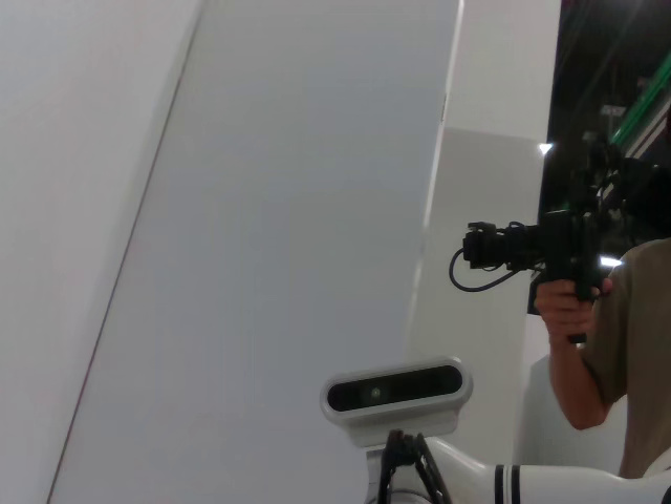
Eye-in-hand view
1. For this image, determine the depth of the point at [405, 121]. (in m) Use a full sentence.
In camera coordinates, the point at [405, 121] has a depth of 0.854 metres.
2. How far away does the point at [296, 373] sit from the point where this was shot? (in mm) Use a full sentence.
Relative to the camera, the point at [296, 373] sits at a depth of 776 millimetres.
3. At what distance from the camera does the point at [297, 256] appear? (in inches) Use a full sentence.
The z-distance from the camera to the point at [297, 256] is 32.1 inches.
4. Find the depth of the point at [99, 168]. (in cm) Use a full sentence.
Relative to the camera, the point at [99, 168] sits at a depth of 74.4 centimetres.
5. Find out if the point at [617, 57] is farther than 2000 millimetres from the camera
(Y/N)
Y
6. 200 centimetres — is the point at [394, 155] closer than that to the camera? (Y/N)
Y
